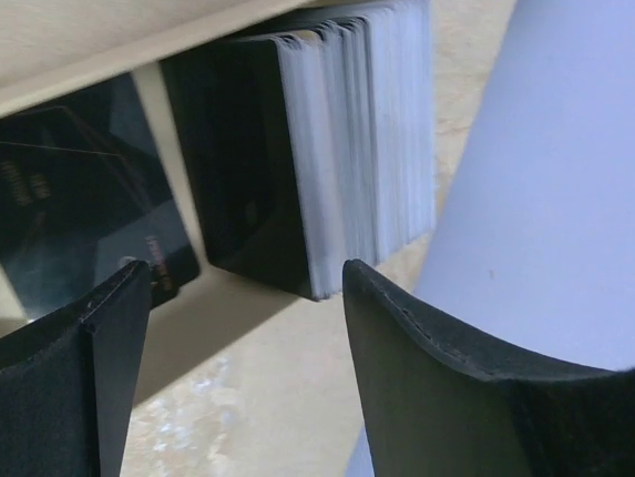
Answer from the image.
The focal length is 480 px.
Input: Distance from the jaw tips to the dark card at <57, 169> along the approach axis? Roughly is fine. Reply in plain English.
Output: Approx. 3 centimeters.
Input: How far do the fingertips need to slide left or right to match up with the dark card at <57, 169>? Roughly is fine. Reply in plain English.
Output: Around 6 centimeters to the left.
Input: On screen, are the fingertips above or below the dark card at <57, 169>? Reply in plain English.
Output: In the 2D image, the fingertips are below the dark card at <57, 169>.
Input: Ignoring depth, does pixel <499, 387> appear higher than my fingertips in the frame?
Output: No.
